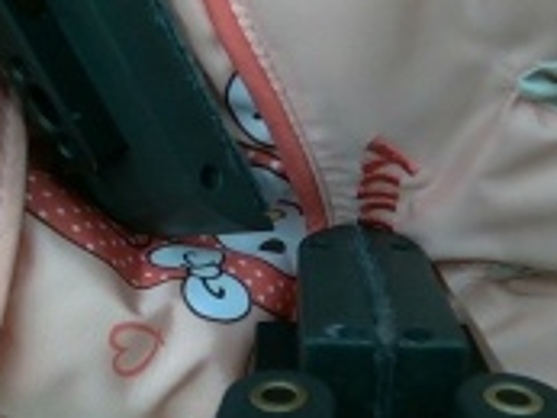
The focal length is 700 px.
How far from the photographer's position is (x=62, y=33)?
97 millimetres

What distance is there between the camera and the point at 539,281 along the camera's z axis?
0.386 ft

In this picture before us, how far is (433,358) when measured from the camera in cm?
7.3

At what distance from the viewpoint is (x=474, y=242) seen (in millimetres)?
109

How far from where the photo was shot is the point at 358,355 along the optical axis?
74 mm

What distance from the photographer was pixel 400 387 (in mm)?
74

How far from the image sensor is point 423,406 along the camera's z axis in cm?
7.5
